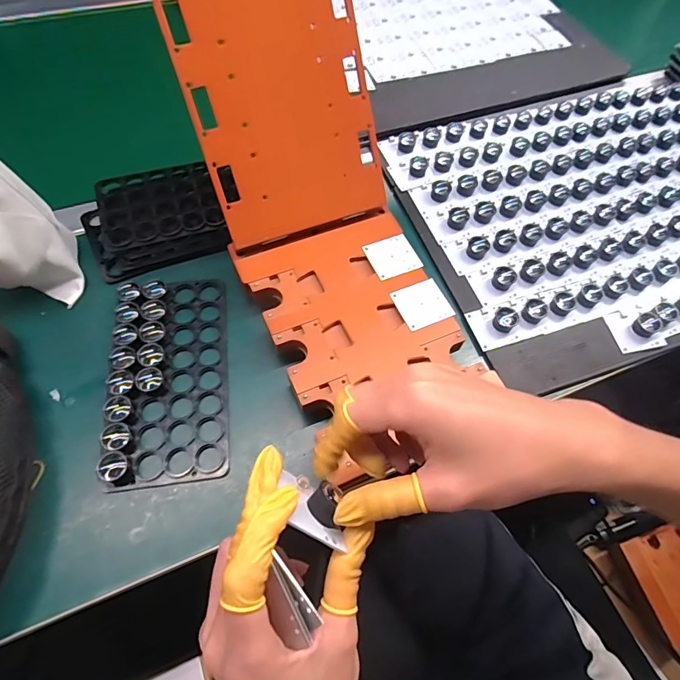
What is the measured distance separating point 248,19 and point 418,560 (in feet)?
1.69

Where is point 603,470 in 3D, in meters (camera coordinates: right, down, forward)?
(0.131, 0.065, 0.214)

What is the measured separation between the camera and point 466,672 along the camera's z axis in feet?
1.32

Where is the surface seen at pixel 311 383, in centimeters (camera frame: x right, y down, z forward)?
(-2.4, 3.6, 36.5)

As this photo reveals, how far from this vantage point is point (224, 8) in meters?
0.34

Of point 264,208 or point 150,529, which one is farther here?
point 264,208

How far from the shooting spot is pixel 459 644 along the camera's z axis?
410mm

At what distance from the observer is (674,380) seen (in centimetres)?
88.9

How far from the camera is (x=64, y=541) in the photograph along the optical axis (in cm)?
32.8

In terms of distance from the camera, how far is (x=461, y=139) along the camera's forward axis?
0.56m

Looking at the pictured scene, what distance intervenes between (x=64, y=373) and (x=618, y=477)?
429 mm

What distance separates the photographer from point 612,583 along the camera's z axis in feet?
2.76

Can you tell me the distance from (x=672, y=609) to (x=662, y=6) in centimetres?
144.2

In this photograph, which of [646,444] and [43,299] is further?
[43,299]

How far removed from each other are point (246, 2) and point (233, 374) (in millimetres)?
304

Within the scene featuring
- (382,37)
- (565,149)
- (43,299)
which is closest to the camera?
(43,299)

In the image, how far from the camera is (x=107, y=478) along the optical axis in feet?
1.11

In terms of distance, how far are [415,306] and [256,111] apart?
219mm

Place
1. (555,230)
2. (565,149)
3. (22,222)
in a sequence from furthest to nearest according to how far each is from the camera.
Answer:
(565,149) > (555,230) > (22,222)

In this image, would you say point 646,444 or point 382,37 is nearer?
point 646,444

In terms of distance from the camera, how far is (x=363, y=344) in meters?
0.38

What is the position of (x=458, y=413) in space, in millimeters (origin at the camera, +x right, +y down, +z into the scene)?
(58, 36, 211)

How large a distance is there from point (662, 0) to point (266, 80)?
4.498 ft
